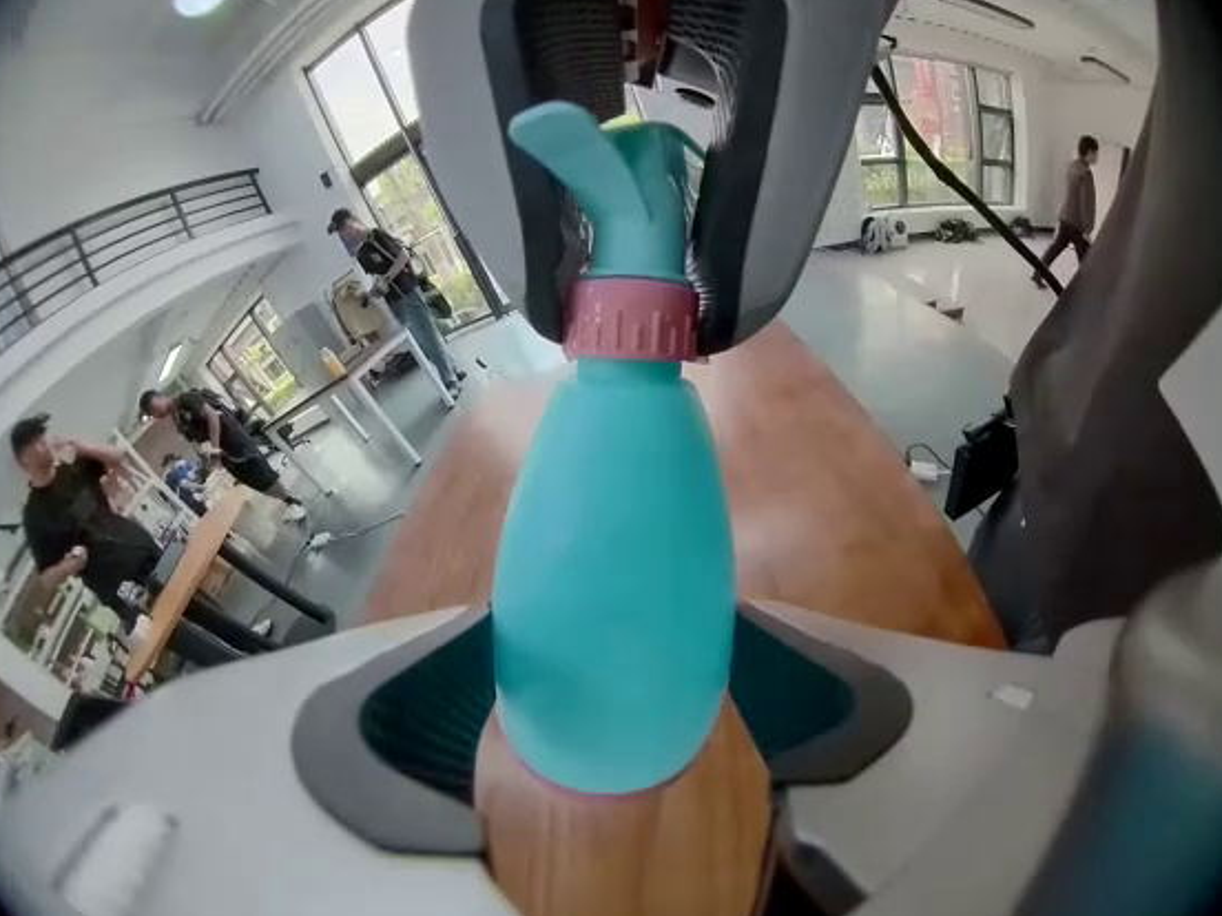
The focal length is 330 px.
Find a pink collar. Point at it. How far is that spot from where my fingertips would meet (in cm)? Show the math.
Where the fingertips would meet: at (635, 596), depth: about 11.0 cm
Pink collar: at (629, 321), depth: about 6.2 cm
Forward = object depth - fingertip depth = 6.2 - 11.0 = -4.8 cm
Right of the fingertips: about -0.5 cm
Down from the fingertips: about -7.7 cm
Straight-line distance = sqrt(forward^2 + right^2 + down^2) = sqrt((-4.8)^2 + (-0.5)^2 + (-7.7)^2) = 9.1 cm
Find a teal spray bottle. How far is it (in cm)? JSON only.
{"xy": [609, 547], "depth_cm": 6.3}
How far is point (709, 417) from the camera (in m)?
0.387
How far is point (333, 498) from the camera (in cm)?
215.8
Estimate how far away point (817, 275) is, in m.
2.594
